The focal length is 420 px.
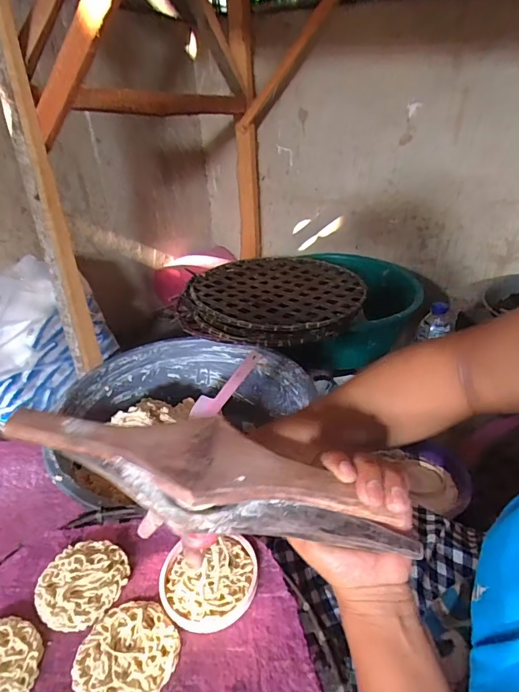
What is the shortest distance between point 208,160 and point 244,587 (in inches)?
49.07

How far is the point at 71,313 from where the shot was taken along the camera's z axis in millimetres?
714

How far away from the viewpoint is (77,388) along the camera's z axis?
0.717 m

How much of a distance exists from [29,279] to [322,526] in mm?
704

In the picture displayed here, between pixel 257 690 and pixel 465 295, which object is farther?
pixel 465 295

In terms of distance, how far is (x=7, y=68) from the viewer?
1.777 feet

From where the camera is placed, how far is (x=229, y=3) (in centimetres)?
101.8

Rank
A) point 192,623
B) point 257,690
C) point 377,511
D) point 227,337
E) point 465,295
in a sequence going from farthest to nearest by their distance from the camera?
point 465,295 > point 227,337 > point 192,623 > point 257,690 > point 377,511

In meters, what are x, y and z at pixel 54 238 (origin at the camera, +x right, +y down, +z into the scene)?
(-0.321, -0.169, 0.652)

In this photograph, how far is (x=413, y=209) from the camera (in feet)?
3.520

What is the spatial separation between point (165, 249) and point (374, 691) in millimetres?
1166

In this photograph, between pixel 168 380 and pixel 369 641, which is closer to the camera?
pixel 369 641

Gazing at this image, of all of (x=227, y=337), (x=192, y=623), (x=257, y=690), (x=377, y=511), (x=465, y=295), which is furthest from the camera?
(x=465, y=295)

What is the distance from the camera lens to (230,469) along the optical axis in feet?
0.872

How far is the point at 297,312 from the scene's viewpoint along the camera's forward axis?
32.85 inches

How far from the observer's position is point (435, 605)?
0.343 metres

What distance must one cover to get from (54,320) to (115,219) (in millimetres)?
396

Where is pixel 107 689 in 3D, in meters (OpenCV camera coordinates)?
(-0.112, 0.254, 0.308)

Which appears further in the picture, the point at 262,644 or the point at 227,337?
the point at 227,337

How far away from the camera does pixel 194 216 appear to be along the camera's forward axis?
1358mm

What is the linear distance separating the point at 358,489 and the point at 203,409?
481mm

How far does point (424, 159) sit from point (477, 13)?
0.315 m

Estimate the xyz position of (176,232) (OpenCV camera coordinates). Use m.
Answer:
(-0.258, -0.350, 1.289)
